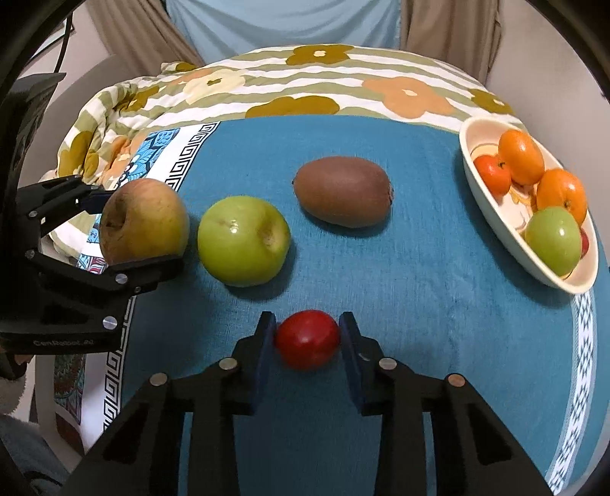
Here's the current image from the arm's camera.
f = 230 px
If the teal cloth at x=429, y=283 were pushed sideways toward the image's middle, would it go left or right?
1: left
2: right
1: left
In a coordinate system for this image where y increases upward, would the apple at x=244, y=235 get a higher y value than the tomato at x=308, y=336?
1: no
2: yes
2: yes
